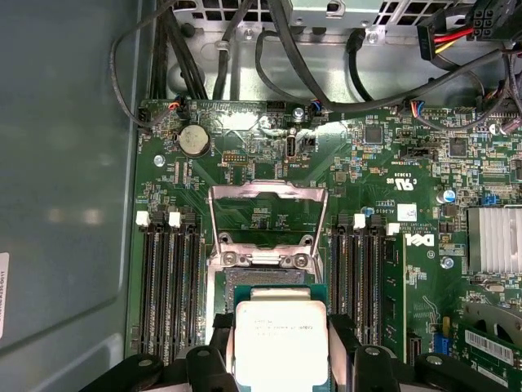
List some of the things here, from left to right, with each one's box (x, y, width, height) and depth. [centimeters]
- green expansion card: [126, 100, 396, 290]; 21.5 cm
- black memory slot: [139, 233, 15, 120]; 21.2 cm
- black memory slot: [157, 232, 13, 126]; 21.2 cm
- black cable: [167, 12, 41, 88]; 23.6 cm
- black memory slot: [170, 233, 15, 130]; 21.2 cm
- black memory slot: [186, 234, 14, 111]; 21.3 cm
- metal CPU socket bracket: [206, 180, 122, 134]; 20.8 cm
- black cable: [212, 0, 42, 100]; 23.6 cm
- black cable: [268, 0, 234, 113]; 15.3 cm
- black memory slot: [330, 234, 13, 80]; 21.2 cm
- black memory slot: [343, 235, 15, 87]; 21.1 cm
- black cable: [346, 29, 28, 73]; 23.5 cm
- black memory slot: [361, 234, 13, 110]; 21.0 cm
- black memory slot: [373, 229, 12, 116]; 20.8 cm
- black cable: [416, 88, 92, 44]; 21.2 cm
- black cable: [431, 55, 54, 41]; 20.5 cm
- silver heat sink: [468, 208, 54, 66]; 20.4 cm
- black cable: [505, 55, 17, 60]; 20.7 cm

